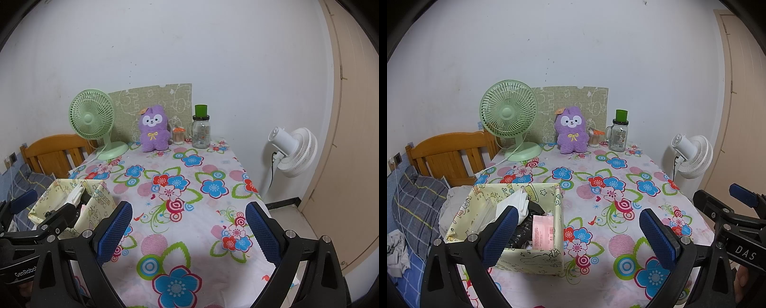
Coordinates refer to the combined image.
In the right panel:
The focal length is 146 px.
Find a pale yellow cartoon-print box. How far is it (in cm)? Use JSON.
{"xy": [539, 261], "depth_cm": 16.3}
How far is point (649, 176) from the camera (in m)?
0.477
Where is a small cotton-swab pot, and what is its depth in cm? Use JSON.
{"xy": [594, 138], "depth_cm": 67.3}
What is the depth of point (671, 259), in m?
0.053
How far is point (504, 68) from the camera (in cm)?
51.3
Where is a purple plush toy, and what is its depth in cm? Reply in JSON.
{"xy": [570, 133], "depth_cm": 60.2}
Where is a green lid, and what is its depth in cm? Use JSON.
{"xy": [621, 115], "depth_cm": 57.8}
